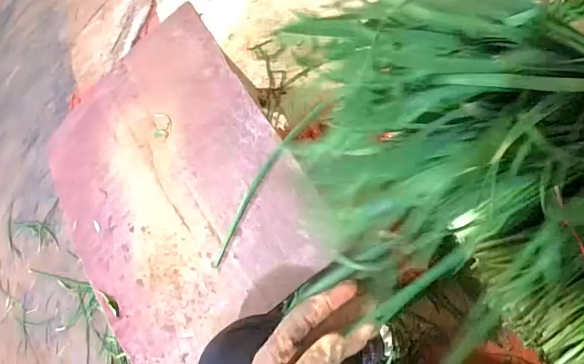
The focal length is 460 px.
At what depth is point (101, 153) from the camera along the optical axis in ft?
2.081

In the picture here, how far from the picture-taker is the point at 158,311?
544 millimetres

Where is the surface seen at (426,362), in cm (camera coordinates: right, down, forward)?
(22.8, 31.4, 72.4)

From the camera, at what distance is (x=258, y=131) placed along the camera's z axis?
21.55 inches

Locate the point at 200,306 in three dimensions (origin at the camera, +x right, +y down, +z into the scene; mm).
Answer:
(-114, 139, 526)

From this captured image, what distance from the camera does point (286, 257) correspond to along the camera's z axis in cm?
50.7

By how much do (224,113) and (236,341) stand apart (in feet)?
0.933

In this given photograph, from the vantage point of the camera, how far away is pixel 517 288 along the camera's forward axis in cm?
49.2

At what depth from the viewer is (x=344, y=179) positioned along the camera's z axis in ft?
1.091

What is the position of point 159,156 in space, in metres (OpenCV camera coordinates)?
(-0.179, -0.040, 0.594)

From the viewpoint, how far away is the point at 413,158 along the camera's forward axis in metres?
0.304

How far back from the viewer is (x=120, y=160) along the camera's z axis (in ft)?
2.027

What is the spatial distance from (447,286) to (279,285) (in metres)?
0.372

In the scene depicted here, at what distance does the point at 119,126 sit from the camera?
63.1cm
